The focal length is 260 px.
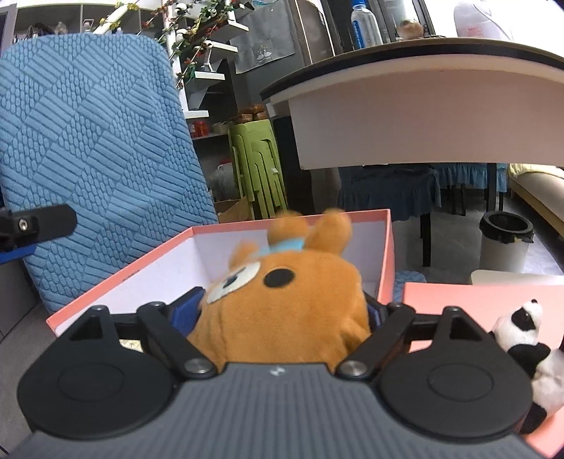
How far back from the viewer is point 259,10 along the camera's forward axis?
1.475 metres

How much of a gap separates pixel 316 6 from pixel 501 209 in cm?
220.4

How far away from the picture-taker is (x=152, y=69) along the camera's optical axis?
388 mm

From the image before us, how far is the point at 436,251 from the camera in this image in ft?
3.777

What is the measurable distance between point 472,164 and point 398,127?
4.610 ft

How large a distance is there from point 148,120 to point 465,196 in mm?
1858

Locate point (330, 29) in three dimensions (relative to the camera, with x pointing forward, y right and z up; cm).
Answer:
(181.5, 48.5, 177.0)

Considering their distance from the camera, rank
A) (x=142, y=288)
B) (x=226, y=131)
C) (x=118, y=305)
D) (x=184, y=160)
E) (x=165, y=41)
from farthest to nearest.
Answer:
(x=226, y=131)
(x=165, y=41)
(x=184, y=160)
(x=142, y=288)
(x=118, y=305)

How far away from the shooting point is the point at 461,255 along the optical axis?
106.1 centimetres

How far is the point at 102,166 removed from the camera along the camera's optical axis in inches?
12.44

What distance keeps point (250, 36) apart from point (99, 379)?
216.3cm

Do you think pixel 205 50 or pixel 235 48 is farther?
pixel 235 48

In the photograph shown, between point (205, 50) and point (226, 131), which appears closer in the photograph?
point (205, 50)

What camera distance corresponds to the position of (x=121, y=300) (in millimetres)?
315

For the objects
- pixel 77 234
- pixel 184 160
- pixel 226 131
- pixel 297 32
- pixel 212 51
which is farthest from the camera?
pixel 226 131

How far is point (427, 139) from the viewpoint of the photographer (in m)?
0.375

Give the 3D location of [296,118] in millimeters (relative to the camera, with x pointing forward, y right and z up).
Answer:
(493, 43, 220)

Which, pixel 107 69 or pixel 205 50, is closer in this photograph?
pixel 107 69

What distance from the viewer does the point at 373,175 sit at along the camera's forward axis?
1.070m

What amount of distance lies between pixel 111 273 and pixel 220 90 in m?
2.276

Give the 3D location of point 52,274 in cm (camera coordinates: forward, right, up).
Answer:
(23.5, -27.5, -5.6)

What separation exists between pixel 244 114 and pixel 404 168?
1085 mm

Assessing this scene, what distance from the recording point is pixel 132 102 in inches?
14.15
